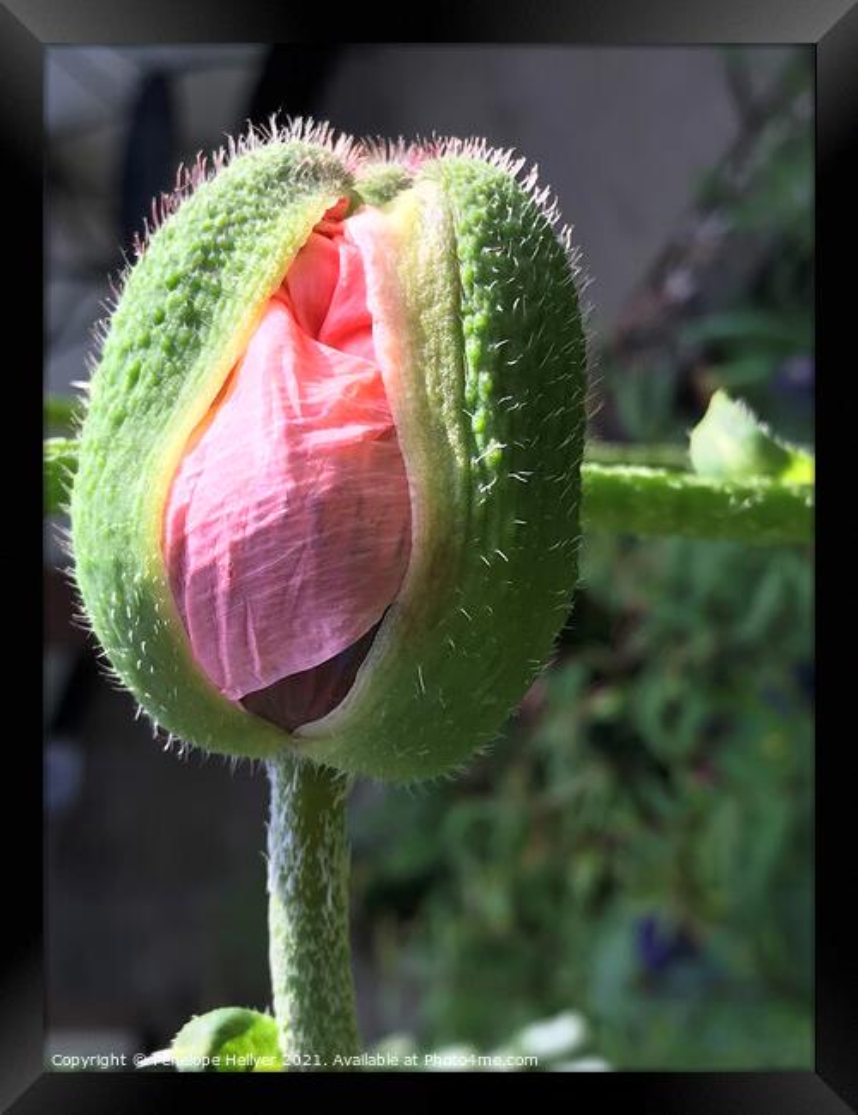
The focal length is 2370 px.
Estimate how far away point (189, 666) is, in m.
0.15
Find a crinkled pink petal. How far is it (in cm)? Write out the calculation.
Location: (292, 488)
Edge pixels: (258, 690), (340, 223)
Span in the image = sqrt((340 - 258)^2 + (690 - 223)^2) = 474 px
Actual span: about 2.9 cm
Depth = focal length * actual span / span in the image = 2370 * 2.9 / 474 = 14.5 cm
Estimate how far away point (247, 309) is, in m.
0.14
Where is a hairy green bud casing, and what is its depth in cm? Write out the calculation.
Location: (441, 407)
Edge pixels: (338, 767), (369, 144)
Span in the image = sqrt((369 - 338)^2 + (767 - 144)^2) = 624 px
Actual span: about 3.9 cm
Depth = focal length * actual span / span in the image = 2370 * 3.9 / 624 = 14.8 cm
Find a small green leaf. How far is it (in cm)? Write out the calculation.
Location: (743, 446)
Edge pixels: (695, 426), (812, 476)
Span in the image = sqrt((812 - 695)^2 + (476 - 426)^2) = 127 px
Actual span: about 1.0 cm
Depth = focal length * actual span / span in the image = 2370 * 1.0 / 127 = 18.7 cm
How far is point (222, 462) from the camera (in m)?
0.14
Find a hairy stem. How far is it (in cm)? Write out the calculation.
Location: (309, 915)
Edge pixels: (302, 760), (316, 1069)
Span in the image = sqrt((316 - 302)^2 + (1069 - 760)^2) = 309 px
Actual span: about 2.1 cm
Depth = focal length * actual span / span in the image = 2370 * 2.1 / 309 = 16.1 cm
